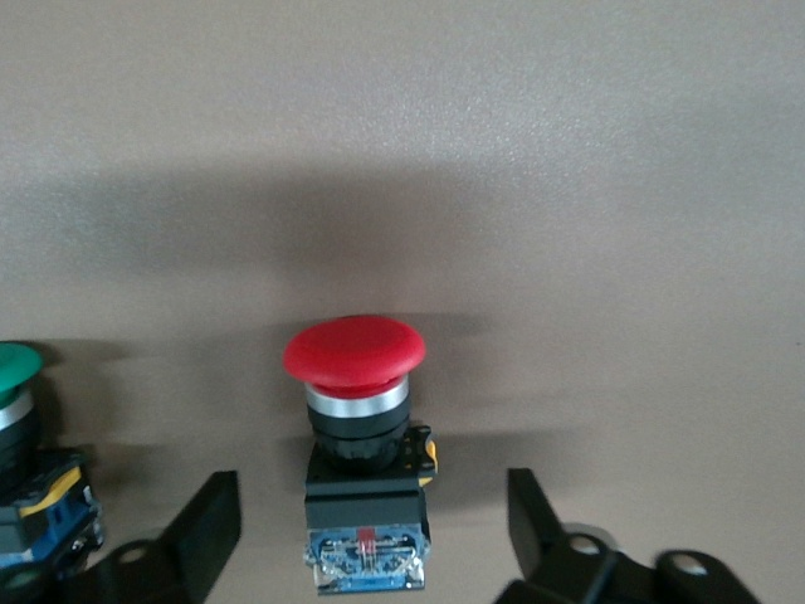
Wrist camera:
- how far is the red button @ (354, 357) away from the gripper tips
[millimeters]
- 54 millimeters away.
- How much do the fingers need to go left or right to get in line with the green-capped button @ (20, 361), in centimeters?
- Best guess: 10.6 centimeters to the left.
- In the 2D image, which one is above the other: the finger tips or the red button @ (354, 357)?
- In the 2D image, the red button @ (354, 357) is above the finger tips.
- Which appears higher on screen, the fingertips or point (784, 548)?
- In the picture, the fingertips appear higher than point (784, 548).
